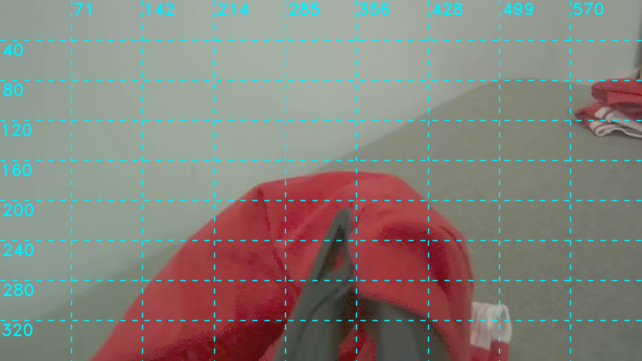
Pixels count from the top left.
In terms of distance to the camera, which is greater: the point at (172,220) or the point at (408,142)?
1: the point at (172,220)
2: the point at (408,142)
1
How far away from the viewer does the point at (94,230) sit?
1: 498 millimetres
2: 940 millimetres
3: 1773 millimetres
1
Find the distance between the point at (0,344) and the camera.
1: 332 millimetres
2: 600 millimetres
1
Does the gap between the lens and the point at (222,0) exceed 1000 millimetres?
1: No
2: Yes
1
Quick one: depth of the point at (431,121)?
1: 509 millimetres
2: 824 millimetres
1
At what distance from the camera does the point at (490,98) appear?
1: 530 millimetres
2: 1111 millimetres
1
